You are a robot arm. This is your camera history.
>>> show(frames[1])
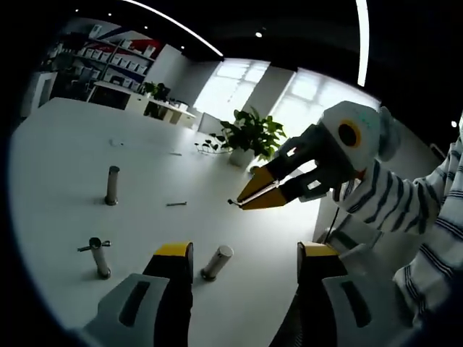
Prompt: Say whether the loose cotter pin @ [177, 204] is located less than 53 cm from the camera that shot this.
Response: Yes

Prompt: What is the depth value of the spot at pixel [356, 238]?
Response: 110 cm

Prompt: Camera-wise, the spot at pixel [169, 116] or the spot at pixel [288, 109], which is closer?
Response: The spot at pixel [288, 109]

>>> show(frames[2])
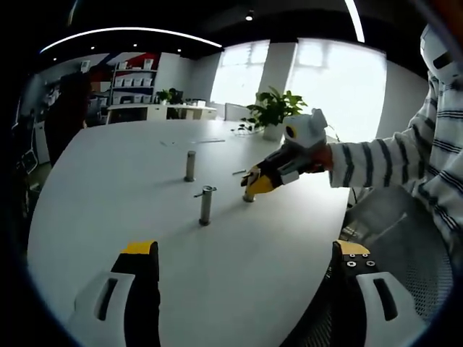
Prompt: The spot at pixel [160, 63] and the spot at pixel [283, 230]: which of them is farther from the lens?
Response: The spot at pixel [160, 63]

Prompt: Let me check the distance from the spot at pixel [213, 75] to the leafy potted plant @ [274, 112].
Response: 412 cm

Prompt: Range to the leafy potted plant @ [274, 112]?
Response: 90 cm

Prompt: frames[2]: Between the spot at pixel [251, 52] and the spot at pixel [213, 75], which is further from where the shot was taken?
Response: The spot at pixel [213, 75]

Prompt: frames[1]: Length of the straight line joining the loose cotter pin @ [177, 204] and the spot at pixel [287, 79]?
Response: 307 cm

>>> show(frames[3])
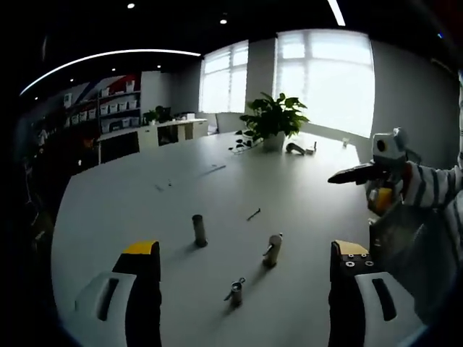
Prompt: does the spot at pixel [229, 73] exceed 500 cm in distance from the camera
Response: No

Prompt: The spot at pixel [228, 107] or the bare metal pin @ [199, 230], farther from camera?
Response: The spot at pixel [228, 107]

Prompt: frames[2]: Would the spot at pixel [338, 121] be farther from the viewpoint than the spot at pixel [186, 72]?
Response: No

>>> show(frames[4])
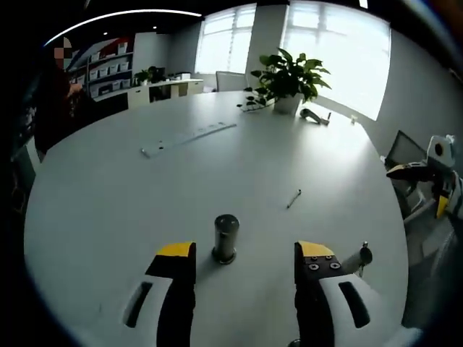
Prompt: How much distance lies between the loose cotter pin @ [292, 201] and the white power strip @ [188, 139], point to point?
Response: 28 cm

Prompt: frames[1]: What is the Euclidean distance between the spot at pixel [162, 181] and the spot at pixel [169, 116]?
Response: 350 cm

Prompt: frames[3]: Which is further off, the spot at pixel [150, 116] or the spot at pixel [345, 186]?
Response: The spot at pixel [150, 116]

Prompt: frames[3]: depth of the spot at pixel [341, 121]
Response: 191 cm

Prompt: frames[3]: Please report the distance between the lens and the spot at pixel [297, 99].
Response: 76 cm

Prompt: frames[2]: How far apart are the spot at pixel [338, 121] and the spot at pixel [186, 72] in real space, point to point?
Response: 516 cm

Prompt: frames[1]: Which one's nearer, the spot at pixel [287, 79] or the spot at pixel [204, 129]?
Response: The spot at pixel [204, 129]

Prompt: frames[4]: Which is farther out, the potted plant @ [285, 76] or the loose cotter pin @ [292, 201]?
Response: The potted plant

